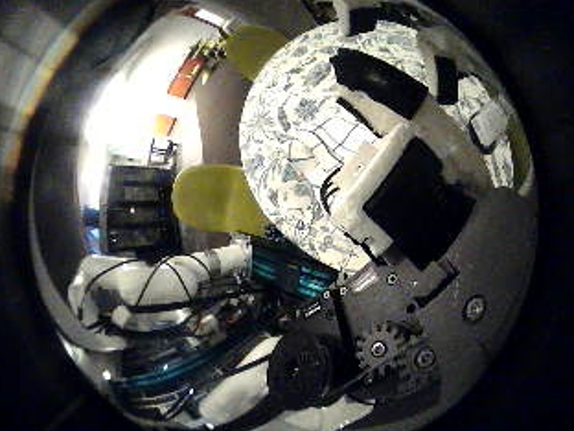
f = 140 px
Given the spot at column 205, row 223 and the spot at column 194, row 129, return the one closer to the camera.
spot at column 205, row 223

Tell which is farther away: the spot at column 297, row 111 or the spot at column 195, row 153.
spot at column 195, row 153

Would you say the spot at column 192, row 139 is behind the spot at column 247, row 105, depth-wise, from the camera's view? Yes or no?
Yes

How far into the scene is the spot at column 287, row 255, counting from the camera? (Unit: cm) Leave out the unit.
44.0

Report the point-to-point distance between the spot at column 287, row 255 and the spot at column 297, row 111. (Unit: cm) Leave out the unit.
42.9

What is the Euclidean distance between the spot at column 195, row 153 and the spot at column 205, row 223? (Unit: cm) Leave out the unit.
211.4

